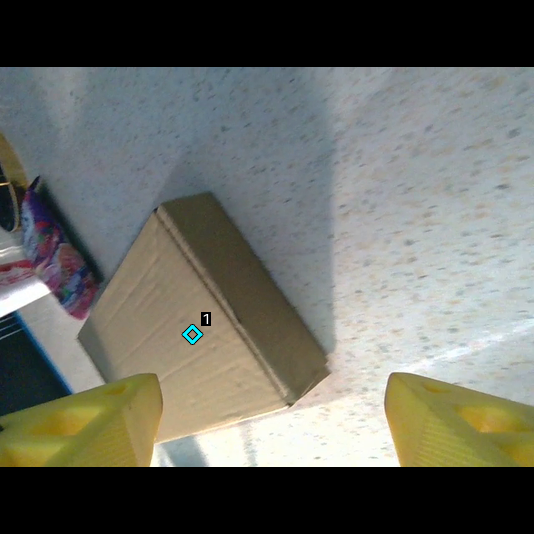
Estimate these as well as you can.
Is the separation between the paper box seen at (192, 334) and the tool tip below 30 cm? yes
